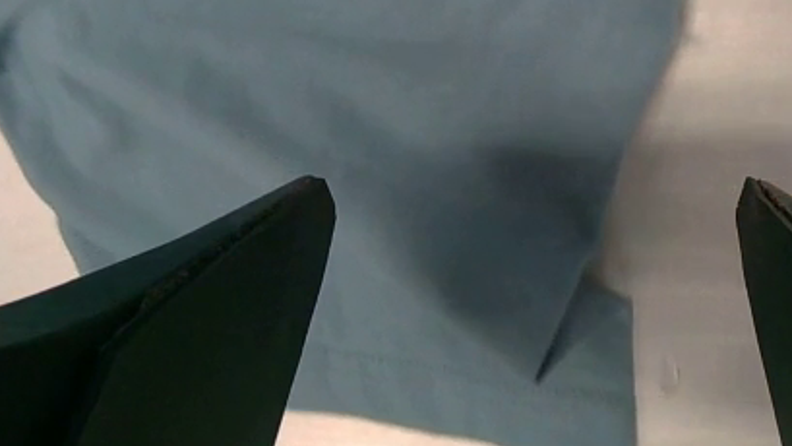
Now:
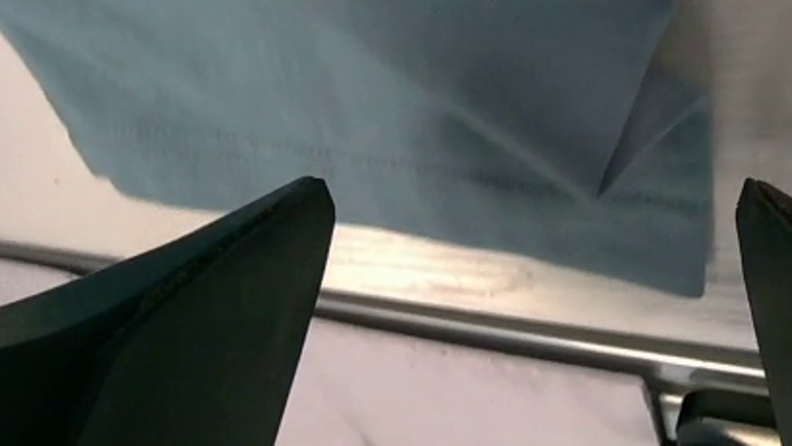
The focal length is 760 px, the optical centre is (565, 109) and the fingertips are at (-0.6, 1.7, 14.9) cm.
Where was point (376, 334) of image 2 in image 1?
out of view
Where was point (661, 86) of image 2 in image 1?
[592, 294]
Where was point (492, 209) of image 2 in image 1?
[456, 399]
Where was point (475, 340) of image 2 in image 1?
out of view
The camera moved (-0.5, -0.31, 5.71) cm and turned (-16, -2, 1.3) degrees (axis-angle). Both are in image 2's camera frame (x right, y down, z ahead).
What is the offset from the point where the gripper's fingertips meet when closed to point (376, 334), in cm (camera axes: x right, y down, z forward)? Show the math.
Same point in image 1: out of view, so can't triangulate
Estimated depth ≈ 24.4 cm
Right of the camera = (x - centre x) * depth / focal length = (376 - 565) * 24.4 / 760 = -6.1 cm
Down from the camera = (y - centre y) * depth / focal length = (334 - 109) * 24.4 / 760 = 7.2 cm
Offset = (right, down, depth) - fingertips = (-6.1, 7.2, 24.4) - (-0.6, 1.7, 14.9) = (-5.5, 5.5, 9.5) cm
Is that point where the fingertips would close? no
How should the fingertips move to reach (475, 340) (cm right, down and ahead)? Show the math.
Same point in image 1: out of view, so can't triangulate
Estimated depth ≈ 23.2 cm
Right of the camera = (x - centre x) * depth / focal length = (475 - 565) * 23.2 / 760 = -2.7 cm
Down from the camera = (y - centre y) * depth / focal length = (340 - 109) * 23.2 / 760 = 7.1 cm
Offset = (right, down, depth) - fingertips = (-2.7, 7.1, 23.2) - (-0.6, 1.7, 14.9) = (-2.1, 5.4, 8.3) cm
Is that point where the fingertips would close? no
